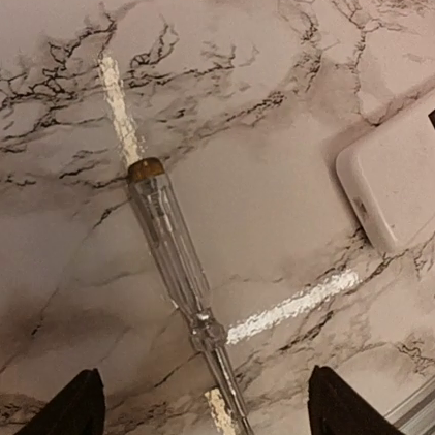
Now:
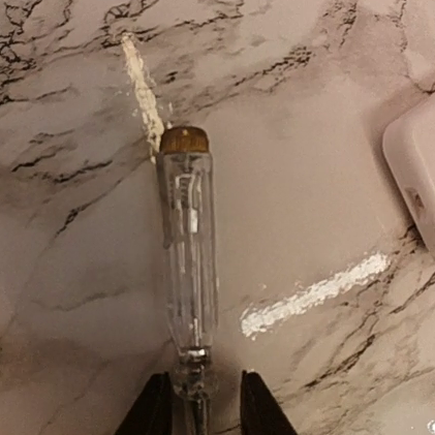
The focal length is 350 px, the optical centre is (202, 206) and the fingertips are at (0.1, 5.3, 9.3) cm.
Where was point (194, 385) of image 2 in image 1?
[208, 339]
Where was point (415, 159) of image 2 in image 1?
[359, 177]
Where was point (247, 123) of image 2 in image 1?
[235, 149]
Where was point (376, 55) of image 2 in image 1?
[334, 97]
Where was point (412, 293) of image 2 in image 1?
[362, 280]
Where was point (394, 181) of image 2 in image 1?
[344, 193]
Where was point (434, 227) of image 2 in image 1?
[375, 228]
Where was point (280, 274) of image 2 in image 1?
[259, 261]
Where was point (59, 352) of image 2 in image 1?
[91, 320]
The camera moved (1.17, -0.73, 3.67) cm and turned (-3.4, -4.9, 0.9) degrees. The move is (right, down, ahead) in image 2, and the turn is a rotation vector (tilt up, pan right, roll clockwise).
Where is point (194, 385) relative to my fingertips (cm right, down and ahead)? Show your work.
Same point in image 1: (208, 339)
Lens distortion: too large to triangulate
Depth by eye ≈ 9.4 cm
Right of the camera ≈ -0.2 cm
Down from the camera ≈ 5.3 cm
From the fingertips = (right, down, depth) - fingertips = (-0.2, 5.3, 9.4) - (0.1, 5.3, 9.3) = (-0.3, 0.0, 0.1) cm
Is that point where the fingertips would close? yes
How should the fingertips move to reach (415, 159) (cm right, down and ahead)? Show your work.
Same point in image 1: (359, 177)
Lens distortion: too large to triangulate
Depth by eye ≈ 9.4 cm
Right of the camera ≈ 6.6 cm
Down from the camera ≈ -1.5 cm
From the fingertips = (right, down, depth) - fingertips = (6.6, -1.5, 9.4) - (0.1, 5.3, 9.3) = (6.5, -6.8, 0.1) cm
Is that point where the fingertips would close? no
